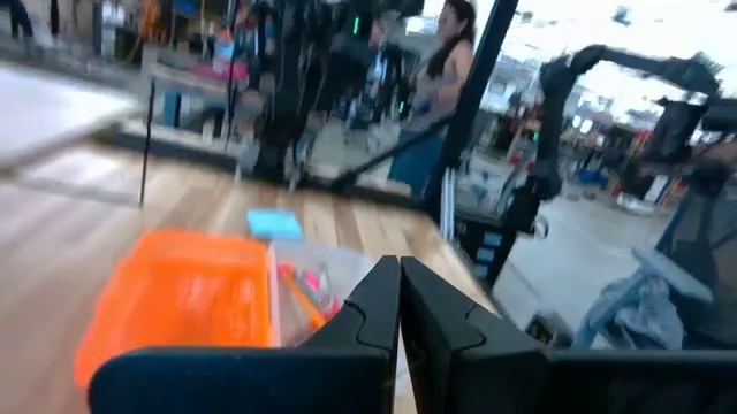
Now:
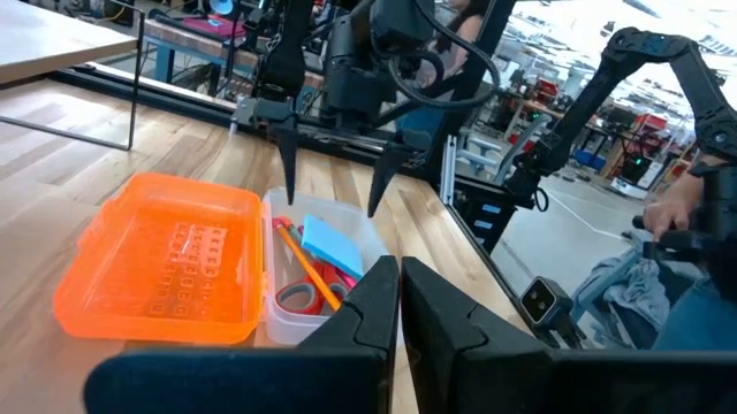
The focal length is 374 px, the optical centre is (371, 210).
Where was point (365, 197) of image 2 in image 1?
[367, 236]
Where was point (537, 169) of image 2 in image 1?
[534, 198]
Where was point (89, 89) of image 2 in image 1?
[104, 144]
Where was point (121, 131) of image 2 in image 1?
[133, 185]
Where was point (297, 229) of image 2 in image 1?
[301, 275]
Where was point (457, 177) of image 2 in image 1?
[457, 210]
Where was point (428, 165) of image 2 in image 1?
[429, 197]
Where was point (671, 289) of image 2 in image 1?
[683, 310]
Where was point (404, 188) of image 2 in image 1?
[405, 224]
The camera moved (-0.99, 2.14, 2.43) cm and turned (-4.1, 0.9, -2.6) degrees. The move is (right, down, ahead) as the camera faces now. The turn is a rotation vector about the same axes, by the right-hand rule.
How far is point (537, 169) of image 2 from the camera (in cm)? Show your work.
Same point in image 1: (534, 198)
Lens distortion: small
With the camera's turn undone = (534, 198) rotated by (4.1, -0.9, 2.6) degrees = (529, 179)
Shift in y = 179 - 169 = 10 px
Pixels from centre = 179 - 210 = -31 px
Depth = (focal length * move down - pixels from centre * move ahead) / shift = (374 * 2.14 - (-31) * 2.43) / 10 = (800.36 - (-75.33)) / 10 = 875.69 / 10 = 87.6 cm
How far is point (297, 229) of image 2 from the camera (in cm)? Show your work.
Same point in image 1: (301, 275)
Lens distortion: small
With the camera's turn undone = (301, 275) rotated by (4.1, -0.9, 2.6) degrees = (293, 245)
Shift in y = 245 - 229 = 16 px
Pixels from centre = 245 - 210 = 35 px
Depth = (focal length * move down - pixels from centre * move ahead) / shift = (374 * 2.14 - 35 * 2.43) / 16 = (800.36 - 85.05) / 16 = 715.31 / 16 = 44.7 cm
